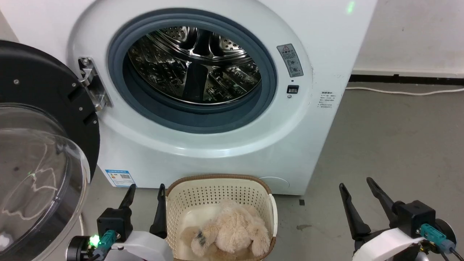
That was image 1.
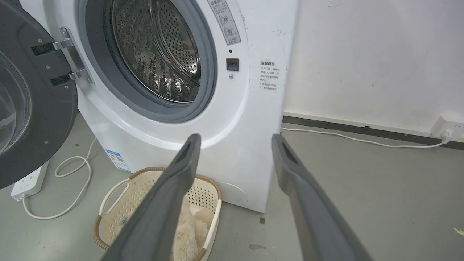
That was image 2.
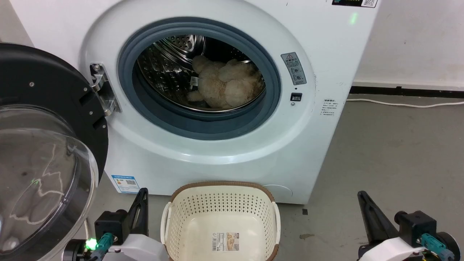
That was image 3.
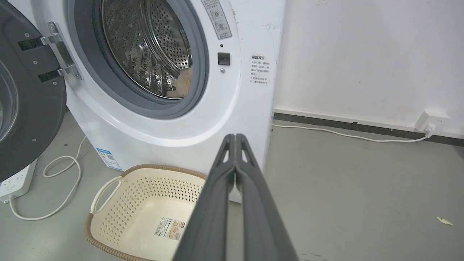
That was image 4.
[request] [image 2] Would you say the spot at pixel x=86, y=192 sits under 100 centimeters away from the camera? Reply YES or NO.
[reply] YES
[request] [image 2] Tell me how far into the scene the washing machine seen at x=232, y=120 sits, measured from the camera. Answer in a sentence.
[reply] The scene depth at the washing machine seen at x=232, y=120 is 38.1 centimeters.
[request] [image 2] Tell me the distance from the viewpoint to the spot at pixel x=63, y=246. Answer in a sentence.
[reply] Relative to the camera, the spot at pixel x=63, y=246 sits at a depth of 52.2 centimeters.
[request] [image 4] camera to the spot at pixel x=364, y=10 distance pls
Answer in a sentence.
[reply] The z-distance from the camera to the spot at pixel x=364, y=10 is 59.7 centimeters.
